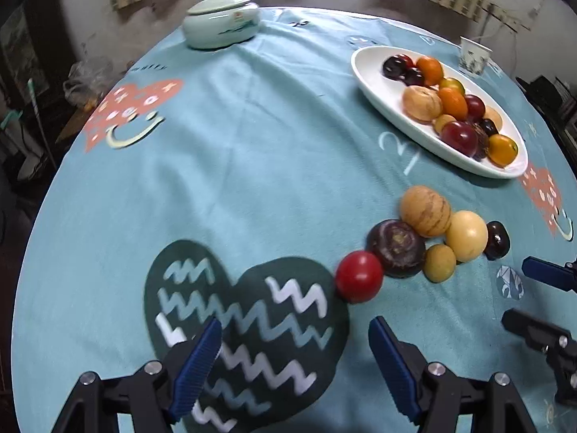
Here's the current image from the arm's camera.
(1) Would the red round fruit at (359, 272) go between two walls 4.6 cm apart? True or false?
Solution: true
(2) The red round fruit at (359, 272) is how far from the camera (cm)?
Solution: 13.8 cm
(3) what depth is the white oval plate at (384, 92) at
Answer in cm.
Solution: 23.1 cm
